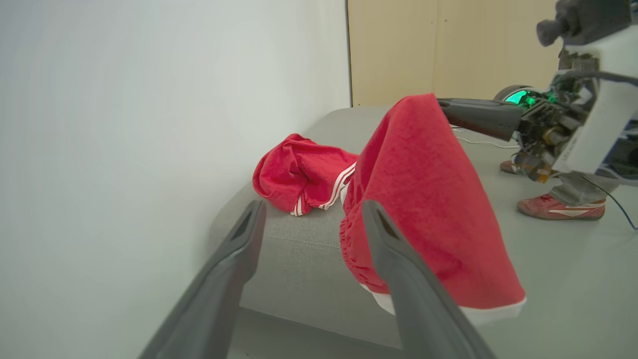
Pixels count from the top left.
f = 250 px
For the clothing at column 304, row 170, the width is 17 cm.
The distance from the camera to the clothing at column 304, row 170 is 51 cm.
